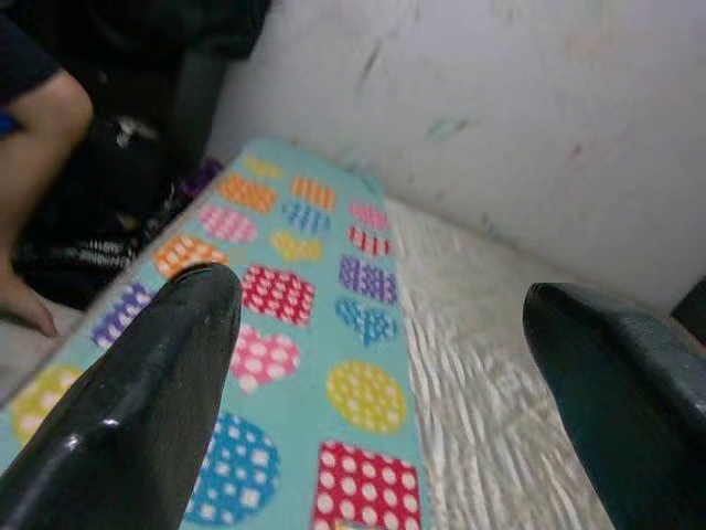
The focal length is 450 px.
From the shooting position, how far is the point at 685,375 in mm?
62

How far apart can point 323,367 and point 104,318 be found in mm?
299

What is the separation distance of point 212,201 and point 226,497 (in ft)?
2.021

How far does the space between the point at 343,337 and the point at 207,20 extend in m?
0.727

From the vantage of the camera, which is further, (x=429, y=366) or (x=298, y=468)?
(x=429, y=366)

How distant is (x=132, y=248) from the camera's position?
1086 millimetres

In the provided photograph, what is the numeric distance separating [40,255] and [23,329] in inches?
7.10

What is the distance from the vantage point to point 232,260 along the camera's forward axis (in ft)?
2.586

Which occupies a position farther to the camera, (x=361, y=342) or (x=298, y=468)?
(x=361, y=342)

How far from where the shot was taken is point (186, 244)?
769mm

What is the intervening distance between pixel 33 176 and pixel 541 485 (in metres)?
1.044

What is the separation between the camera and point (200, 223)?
83.6 centimetres

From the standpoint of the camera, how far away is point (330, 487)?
506 millimetres

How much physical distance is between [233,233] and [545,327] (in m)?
0.816

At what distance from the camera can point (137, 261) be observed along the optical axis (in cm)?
68.6

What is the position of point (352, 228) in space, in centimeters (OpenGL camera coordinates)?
(-1.6, 8.9, -111.7)

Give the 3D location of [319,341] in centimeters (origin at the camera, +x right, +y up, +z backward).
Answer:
(-6.2, -12.3, -70.9)

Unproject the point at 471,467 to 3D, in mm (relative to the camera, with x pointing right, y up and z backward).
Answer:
(157, -283, -623)

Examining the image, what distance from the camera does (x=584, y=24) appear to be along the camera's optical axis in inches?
50.00

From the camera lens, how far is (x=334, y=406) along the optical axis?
61.0 cm

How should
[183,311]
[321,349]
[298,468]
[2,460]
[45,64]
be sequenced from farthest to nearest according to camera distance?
[45,64]
[321,349]
[298,468]
[2,460]
[183,311]

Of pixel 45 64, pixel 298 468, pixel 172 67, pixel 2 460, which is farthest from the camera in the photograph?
pixel 172 67

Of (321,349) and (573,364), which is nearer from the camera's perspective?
(573,364)
